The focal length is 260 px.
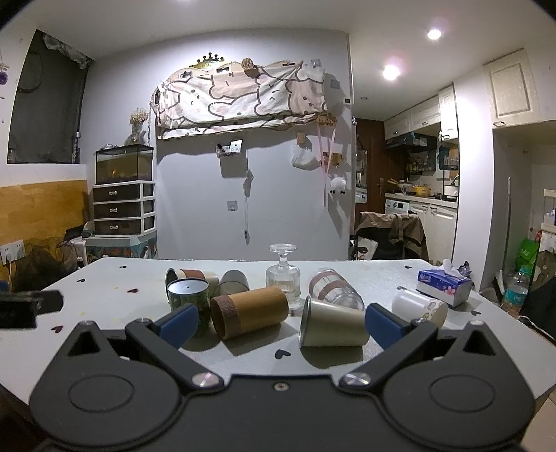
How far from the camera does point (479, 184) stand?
4.785ft

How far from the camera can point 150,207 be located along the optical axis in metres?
1.304

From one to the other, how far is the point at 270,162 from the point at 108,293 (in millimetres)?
1046

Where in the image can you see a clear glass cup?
(334, 289)

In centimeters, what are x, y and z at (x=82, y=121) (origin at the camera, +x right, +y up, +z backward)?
(-135.8, 80.7, -120.6)

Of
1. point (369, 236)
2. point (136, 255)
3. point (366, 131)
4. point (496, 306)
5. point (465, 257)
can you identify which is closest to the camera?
point (496, 306)

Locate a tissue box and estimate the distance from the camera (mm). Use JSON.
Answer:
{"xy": [443, 283], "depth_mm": 483}

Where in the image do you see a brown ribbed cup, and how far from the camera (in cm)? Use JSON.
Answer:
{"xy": [248, 311], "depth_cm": 39.3}

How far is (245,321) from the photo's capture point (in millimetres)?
387

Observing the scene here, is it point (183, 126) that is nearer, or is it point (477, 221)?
point (183, 126)

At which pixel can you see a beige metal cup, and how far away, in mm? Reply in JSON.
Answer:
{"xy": [332, 327], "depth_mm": 348}

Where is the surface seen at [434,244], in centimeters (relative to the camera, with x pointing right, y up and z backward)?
(141.3, -3.3, -213.2)

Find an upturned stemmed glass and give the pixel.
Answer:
(283, 275)

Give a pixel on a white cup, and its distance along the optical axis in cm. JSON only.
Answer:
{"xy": [420, 308], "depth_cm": 38.5}

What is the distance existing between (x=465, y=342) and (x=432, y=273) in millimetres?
537

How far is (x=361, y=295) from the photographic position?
0.568 m

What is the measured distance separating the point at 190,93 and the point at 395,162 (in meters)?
3.024

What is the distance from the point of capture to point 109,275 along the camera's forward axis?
0.636 meters

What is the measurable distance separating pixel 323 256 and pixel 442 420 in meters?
1.419

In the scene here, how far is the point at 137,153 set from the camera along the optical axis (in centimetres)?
112.6

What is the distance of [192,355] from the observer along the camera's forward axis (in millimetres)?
347

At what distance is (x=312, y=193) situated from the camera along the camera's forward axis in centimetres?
137.3

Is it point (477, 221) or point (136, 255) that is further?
point (477, 221)
